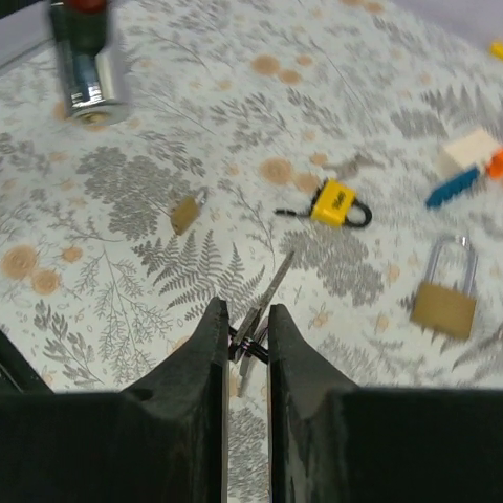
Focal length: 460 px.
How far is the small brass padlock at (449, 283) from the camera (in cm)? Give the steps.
Real size ≈ 5.2 cm
Opposite edges: (424, 277), (472, 290)
Apparent size = √((472 − 424)² + (290 − 277)²) = 50 px
Depth = focal length × real size ÷ apparent size = 460 × 5.2 ÷ 50 = 47.8 cm
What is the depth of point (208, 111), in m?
0.58
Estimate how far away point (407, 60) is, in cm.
63.3
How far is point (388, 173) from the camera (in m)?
0.54
